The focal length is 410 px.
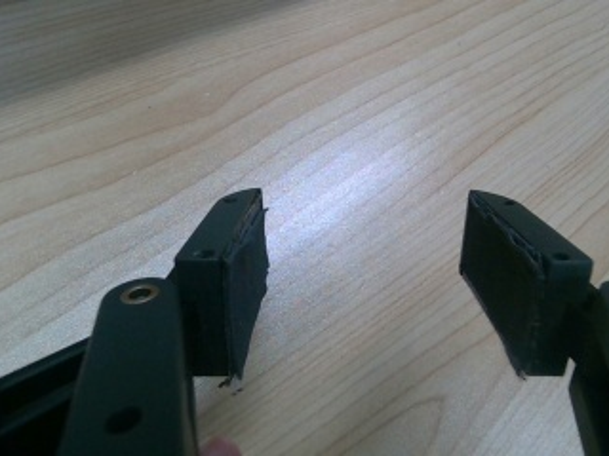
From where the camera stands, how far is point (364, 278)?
134 mm

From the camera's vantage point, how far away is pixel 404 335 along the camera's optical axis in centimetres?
12.9

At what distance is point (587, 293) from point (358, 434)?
0.073 meters

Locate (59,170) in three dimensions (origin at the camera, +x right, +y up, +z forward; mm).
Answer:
(-74, 18, 132)

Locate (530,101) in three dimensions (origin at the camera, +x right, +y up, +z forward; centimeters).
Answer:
(10.5, 5.9, 18.2)

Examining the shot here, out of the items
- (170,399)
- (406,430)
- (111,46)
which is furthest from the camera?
(111,46)

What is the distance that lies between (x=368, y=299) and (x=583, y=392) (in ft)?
0.227

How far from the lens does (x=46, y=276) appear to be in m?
0.120

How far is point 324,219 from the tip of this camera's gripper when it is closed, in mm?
34

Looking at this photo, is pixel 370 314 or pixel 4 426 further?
pixel 370 314

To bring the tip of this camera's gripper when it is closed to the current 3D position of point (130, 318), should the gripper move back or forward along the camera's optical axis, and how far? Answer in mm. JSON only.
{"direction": "back", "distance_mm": 39}

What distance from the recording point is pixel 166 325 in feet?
0.215

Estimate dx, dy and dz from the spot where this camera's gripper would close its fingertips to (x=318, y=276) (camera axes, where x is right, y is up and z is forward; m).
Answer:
(-0.009, -0.020, 0.025)

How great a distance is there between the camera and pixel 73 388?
0.069m

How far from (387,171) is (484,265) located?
0.214 ft

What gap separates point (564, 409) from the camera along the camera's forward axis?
0.415 feet

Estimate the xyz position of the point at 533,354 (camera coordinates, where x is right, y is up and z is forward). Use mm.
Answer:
(46, -25, 79)

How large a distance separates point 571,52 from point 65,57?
0.757 feet

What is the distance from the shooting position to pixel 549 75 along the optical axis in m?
0.193

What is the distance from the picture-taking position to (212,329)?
0.078m

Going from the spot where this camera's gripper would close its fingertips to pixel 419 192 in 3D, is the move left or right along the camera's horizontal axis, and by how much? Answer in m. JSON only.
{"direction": "right", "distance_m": 0.029}

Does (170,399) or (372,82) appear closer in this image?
(170,399)

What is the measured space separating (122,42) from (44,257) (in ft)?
0.274

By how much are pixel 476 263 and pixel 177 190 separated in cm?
9.3

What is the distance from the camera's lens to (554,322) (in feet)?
0.247

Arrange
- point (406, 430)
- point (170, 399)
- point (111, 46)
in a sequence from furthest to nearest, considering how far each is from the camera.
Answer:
1. point (111, 46)
2. point (406, 430)
3. point (170, 399)
